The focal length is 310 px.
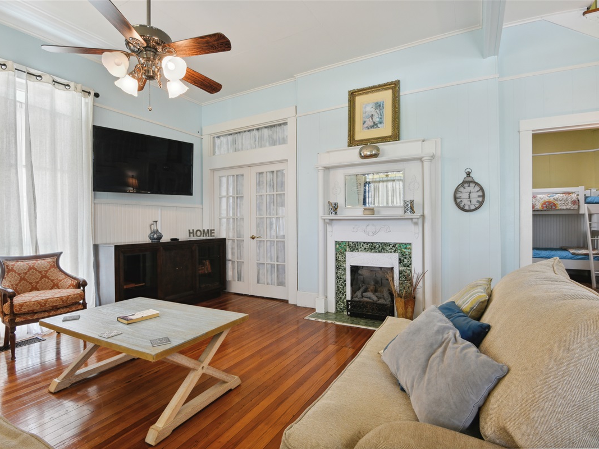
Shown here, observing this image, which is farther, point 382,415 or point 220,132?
point 220,132

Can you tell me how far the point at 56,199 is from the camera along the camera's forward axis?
3.35 m

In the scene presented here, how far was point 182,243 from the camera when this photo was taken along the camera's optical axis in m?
4.31

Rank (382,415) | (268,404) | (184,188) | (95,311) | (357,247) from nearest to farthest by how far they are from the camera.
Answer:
(382,415), (268,404), (95,311), (357,247), (184,188)

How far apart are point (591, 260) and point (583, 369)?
19.6 ft

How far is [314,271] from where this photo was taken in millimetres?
4235

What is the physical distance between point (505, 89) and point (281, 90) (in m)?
2.83

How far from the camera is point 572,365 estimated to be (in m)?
0.70

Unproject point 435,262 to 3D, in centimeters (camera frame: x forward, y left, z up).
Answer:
(347, -152, -43)

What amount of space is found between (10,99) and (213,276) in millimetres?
3128

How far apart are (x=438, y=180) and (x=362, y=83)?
1.57m

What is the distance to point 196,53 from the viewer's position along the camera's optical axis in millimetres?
2196

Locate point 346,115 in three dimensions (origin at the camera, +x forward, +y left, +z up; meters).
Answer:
(4.01, -0.61, 1.41)

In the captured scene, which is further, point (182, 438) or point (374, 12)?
point (374, 12)

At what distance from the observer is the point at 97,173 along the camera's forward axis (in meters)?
3.72

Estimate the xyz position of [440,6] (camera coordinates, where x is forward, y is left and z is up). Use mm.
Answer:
(2989, -1362, 2110)

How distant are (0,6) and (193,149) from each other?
258cm

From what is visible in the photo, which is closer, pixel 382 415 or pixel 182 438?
pixel 382 415

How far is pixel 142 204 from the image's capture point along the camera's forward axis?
4371 millimetres

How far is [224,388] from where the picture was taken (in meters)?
2.06

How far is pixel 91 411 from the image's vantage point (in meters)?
1.84

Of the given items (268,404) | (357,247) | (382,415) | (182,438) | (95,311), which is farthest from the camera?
(357,247)

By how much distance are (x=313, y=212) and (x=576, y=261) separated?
475cm
